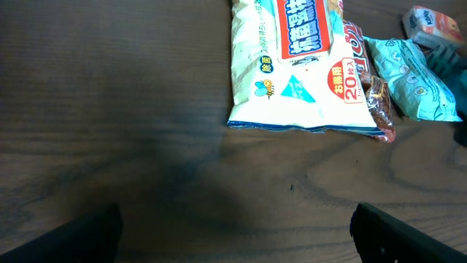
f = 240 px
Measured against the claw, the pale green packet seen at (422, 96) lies right.
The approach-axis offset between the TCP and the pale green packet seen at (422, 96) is 0.166 m.
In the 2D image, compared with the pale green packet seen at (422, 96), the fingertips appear lower.
